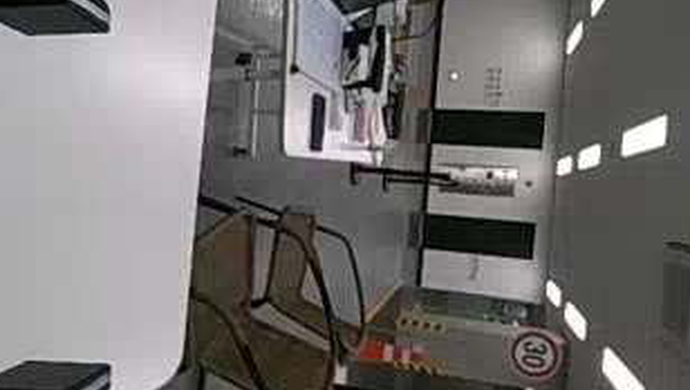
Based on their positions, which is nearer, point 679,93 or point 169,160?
point 169,160

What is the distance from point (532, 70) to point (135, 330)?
10.025 metres

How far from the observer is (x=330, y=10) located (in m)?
1.363

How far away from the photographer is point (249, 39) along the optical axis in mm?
2488

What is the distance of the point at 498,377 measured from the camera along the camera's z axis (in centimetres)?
747.2

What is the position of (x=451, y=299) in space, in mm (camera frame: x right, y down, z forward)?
(2199, 2160, 10111)

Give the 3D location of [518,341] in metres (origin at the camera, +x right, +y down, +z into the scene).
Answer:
(1.568, 1.329, 4.407)

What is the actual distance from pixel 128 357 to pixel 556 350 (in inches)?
179.42

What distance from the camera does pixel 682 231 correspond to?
3720mm

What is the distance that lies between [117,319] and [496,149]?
988.2 cm

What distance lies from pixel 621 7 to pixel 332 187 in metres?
4.528

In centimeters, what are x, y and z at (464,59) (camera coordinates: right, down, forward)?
(239.1, -271.8, 975.1)

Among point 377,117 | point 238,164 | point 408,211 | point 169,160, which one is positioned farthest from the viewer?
point 408,211

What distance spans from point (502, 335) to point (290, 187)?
18.323ft

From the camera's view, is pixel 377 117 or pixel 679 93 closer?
pixel 377 117

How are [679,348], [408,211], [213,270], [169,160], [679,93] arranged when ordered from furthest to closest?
[408,211]
[679,93]
[679,348]
[213,270]
[169,160]

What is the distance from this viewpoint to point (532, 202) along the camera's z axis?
31.584 ft

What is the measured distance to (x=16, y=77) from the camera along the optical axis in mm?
365

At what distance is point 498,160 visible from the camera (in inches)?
383.89

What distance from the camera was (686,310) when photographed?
352.9cm

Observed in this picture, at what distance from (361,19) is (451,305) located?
928.2 cm

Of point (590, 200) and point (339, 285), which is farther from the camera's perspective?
point (590, 200)

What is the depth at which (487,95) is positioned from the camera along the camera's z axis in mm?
9710
